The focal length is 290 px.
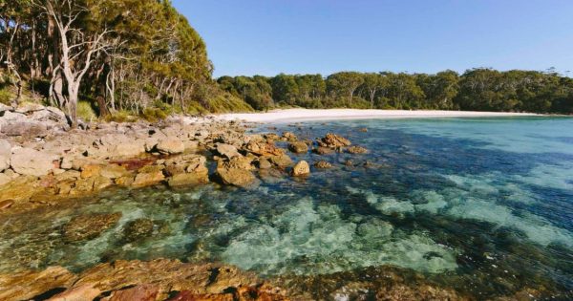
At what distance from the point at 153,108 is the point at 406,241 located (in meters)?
44.5

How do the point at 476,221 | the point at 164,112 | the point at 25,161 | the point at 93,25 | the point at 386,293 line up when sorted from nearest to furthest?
1. the point at 386,293
2. the point at 476,221
3. the point at 25,161
4. the point at 93,25
5. the point at 164,112

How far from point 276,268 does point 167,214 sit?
5353 mm

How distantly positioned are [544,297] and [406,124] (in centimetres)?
5079

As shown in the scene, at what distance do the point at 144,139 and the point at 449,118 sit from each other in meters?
76.3

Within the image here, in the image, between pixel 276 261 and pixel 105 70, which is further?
pixel 105 70

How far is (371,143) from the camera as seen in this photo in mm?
28469

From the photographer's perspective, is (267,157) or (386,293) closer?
(386,293)

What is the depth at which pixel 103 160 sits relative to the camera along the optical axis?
17.0 m

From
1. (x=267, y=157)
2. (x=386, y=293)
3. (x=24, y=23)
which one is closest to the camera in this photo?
(x=386, y=293)

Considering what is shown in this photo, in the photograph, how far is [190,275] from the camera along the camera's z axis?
655 cm

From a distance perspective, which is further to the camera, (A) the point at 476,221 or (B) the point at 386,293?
(A) the point at 476,221

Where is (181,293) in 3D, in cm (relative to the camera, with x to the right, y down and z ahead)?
(-199, 272, 545)

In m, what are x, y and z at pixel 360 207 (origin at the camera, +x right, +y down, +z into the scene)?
(3.04, 2.35, 11.75)

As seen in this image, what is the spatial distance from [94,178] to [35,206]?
2.85 metres

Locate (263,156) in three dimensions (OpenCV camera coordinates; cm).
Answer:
(-158, 39, 1931)

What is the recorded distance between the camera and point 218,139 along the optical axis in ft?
85.5

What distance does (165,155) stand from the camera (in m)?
20.3

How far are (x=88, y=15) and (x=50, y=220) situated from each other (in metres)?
20.8

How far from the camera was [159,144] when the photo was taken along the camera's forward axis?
2036 centimetres

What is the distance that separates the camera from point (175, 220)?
33.7 feet

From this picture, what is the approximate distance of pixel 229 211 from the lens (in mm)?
11148

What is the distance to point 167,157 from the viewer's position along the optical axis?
64.5 ft
